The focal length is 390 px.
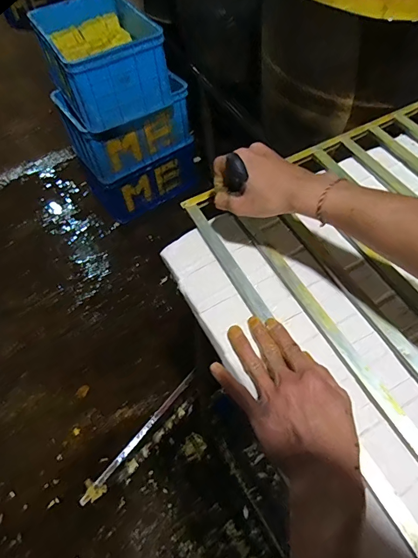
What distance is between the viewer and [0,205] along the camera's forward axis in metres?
1.903

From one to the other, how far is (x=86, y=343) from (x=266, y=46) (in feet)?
3.906

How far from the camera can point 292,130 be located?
106.5 centimetres

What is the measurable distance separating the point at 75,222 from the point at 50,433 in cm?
101.4

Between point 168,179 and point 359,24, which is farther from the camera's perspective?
point 168,179

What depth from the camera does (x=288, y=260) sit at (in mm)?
470

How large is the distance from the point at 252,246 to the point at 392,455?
0.879 ft

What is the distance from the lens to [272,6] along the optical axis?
89.8 cm

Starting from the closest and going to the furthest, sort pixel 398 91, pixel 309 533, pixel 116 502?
pixel 309 533, pixel 398 91, pixel 116 502

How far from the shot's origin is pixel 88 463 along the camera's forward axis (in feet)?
4.345

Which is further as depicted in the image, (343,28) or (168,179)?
(168,179)

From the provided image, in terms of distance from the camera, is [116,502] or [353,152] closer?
[353,152]

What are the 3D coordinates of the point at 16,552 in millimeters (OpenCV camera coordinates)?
(-560, 795, 1164)

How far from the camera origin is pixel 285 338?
1.318ft

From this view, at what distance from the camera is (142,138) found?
1608 millimetres

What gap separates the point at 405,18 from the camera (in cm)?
75.9

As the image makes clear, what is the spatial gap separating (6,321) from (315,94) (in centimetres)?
132.2

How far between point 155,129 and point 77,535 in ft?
4.794

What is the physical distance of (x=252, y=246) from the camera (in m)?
0.489

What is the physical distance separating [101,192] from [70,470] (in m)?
1.119

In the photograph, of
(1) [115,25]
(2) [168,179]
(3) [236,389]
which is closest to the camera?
(3) [236,389]

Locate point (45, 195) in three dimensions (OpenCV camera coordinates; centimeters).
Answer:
(-83.6, -42.8, 200.3)

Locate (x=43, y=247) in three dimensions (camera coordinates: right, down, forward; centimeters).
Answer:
(-73.1, -13.8, 173.9)
